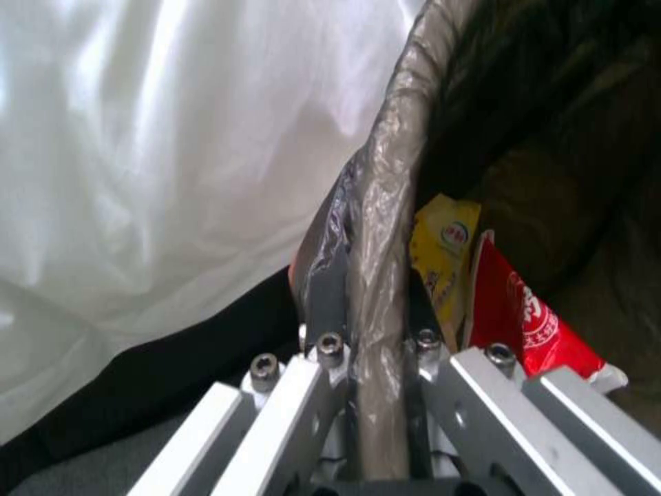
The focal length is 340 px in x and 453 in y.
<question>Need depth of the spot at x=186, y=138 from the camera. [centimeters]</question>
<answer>16.8 centimeters from the camera.</answer>
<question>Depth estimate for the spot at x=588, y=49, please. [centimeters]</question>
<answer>I'd estimate 20.1 centimeters.</answer>
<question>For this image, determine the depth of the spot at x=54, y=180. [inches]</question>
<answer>5.9 inches from the camera.</answer>
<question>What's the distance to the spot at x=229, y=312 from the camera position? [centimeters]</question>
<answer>Roughly 30.3 centimeters from the viewpoint.</answer>
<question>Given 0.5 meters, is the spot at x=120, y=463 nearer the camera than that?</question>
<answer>yep</answer>
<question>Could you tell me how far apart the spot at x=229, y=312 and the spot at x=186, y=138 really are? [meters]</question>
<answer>Roughly 0.159 meters in a straight line.</answer>
